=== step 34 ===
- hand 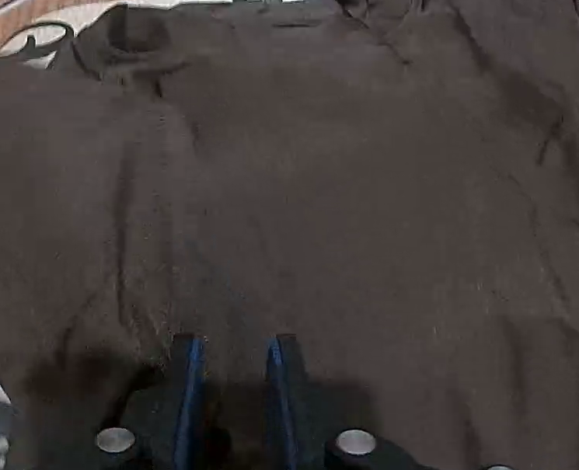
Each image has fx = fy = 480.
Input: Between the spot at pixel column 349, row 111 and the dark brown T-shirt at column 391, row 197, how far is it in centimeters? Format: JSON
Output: {"estimate_cm": 3.7}
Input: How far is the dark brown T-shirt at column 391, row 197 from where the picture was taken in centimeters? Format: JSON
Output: {"estimate_cm": 14.2}
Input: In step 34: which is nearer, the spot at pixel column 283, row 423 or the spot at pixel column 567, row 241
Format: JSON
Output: {"estimate": "spot at pixel column 283, row 423"}
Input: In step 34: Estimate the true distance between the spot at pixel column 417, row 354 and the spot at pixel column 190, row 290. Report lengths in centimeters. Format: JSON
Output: {"estimate_cm": 6.4}
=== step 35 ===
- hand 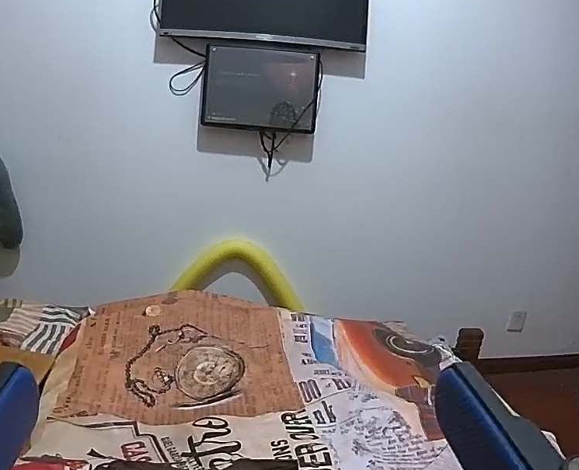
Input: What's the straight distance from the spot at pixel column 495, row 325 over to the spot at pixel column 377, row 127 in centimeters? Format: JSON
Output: {"estimate_cm": 102.1}
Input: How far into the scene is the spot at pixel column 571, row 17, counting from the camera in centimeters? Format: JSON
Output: {"estimate_cm": 171.2}
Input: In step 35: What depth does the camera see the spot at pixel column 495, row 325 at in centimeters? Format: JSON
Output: {"estimate_cm": 197.3}
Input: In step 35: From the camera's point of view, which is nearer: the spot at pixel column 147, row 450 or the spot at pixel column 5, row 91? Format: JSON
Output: {"estimate": "spot at pixel column 147, row 450"}
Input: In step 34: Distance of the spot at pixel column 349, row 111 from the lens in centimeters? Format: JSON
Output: {"estimate_cm": 15.9}
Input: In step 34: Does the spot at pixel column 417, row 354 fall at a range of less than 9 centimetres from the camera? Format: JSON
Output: {"estimate": false}
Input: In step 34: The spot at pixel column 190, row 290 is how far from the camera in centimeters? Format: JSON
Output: {"estimate_cm": 12.2}
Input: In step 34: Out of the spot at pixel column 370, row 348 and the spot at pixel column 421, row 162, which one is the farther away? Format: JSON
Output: {"estimate": "spot at pixel column 421, row 162"}
